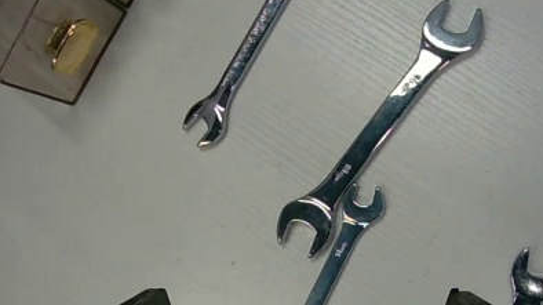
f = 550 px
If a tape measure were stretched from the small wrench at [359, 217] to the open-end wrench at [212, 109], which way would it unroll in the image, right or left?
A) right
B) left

B) left

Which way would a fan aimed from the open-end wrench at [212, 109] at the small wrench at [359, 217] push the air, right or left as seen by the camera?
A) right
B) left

A) right

